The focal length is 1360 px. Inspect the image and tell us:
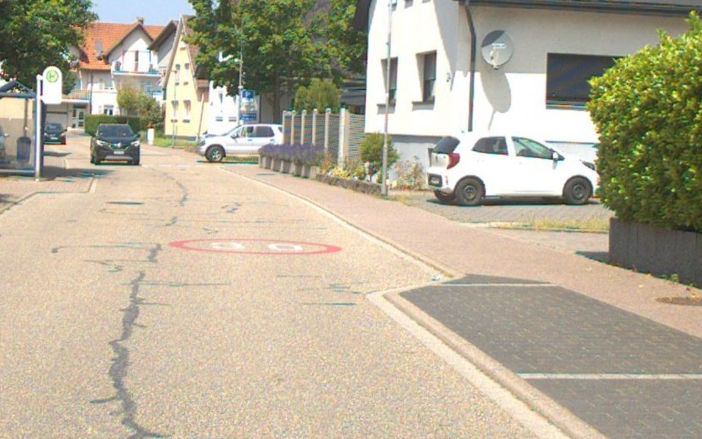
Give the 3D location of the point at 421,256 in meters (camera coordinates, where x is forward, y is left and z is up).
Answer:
(17.58, -0.89, -0.45)

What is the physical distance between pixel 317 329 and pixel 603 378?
276 cm

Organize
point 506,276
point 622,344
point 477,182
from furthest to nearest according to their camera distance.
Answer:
point 477,182 → point 506,276 → point 622,344

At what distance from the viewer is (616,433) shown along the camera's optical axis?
7319 mm

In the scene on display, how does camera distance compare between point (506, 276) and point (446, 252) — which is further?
point (446, 252)

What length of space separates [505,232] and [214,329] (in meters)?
11.9

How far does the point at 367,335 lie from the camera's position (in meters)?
10.7

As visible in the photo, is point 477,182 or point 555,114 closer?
point 477,182

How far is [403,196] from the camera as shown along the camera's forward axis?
30633 mm

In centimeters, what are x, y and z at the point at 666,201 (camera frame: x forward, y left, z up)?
(1560, -350, 20)

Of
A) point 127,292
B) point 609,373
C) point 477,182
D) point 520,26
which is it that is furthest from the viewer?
point 520,26

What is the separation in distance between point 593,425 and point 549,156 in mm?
22296

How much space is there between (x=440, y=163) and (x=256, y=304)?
678 inches

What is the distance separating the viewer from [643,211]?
1630 cm

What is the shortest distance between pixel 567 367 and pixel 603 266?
743cm

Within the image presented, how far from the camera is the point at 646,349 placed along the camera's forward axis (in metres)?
9.95

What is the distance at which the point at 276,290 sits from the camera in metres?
13.3

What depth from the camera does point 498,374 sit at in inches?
357

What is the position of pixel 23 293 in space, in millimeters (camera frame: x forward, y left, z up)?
(12740, 3110, -673)

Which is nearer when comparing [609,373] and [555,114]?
[609,373]

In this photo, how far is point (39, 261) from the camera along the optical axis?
15637mm

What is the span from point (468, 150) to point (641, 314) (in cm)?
1696

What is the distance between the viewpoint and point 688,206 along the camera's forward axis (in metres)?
15.0
